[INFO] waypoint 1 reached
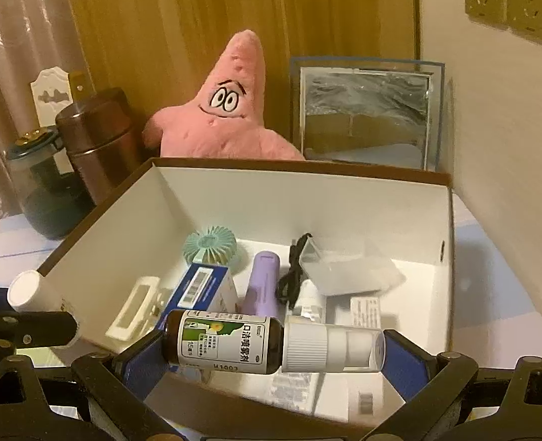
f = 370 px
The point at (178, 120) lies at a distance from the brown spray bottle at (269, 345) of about 42 centimetres.
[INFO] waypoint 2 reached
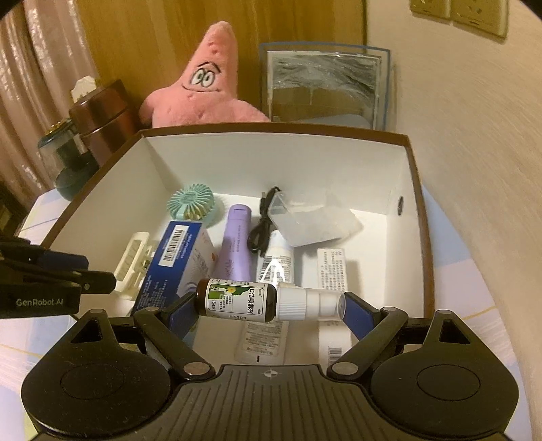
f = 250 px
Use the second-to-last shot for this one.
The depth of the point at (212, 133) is 45 centimetres.
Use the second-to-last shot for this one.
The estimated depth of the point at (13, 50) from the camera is 113 centimetres.
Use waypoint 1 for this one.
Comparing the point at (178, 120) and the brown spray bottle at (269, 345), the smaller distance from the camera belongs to the brown spray bottle at (269, 345).
